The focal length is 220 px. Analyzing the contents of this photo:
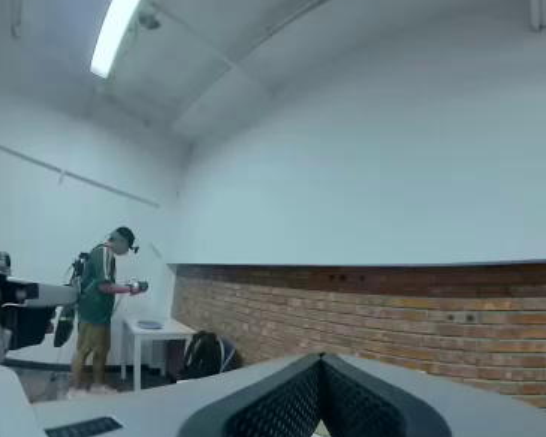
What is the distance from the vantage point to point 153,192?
2.888 meters

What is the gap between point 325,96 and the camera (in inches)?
62.77

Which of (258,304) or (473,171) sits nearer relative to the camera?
(473,171)

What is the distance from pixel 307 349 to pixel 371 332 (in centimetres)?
43.1

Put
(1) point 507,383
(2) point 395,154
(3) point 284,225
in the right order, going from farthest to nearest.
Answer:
(3) point 284,225
(2) point 395,154
(1) point 507,383

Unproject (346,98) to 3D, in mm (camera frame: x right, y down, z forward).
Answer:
(472, -852, 1433)

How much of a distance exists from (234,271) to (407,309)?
143.8cm

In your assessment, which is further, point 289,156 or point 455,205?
point 289,156

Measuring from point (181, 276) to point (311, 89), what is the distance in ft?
8.019

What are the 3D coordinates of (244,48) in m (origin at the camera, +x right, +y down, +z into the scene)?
(-0.306, -1.459, 1.779)

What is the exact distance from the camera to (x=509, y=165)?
24.42 inches

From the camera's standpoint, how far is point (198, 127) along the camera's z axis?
2.941 meters

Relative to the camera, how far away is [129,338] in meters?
2.410

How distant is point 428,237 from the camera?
0.809 meters

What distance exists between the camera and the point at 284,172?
162.3cm

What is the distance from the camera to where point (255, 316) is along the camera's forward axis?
160.9cm

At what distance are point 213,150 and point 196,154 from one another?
48.5 cm

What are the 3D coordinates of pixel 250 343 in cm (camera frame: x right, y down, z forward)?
(-19.8, 91.6, 156.1)

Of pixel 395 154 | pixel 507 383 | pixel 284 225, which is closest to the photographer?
pixel 507 383

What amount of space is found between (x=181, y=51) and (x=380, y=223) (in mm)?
2335

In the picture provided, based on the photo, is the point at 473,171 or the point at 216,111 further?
the point at 216,111

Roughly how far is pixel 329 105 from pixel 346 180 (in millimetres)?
678

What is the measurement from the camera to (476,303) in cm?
66.4
